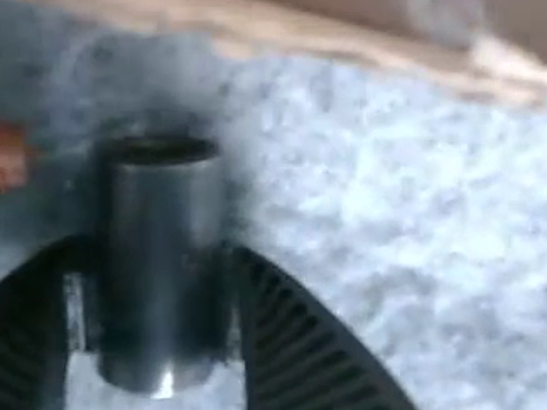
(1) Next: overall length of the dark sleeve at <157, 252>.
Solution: close to 3.8 centimetres
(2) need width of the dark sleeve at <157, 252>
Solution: Somewhere near 2.0 centimetres.
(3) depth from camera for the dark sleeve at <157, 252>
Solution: That's 10.6 centimetres.
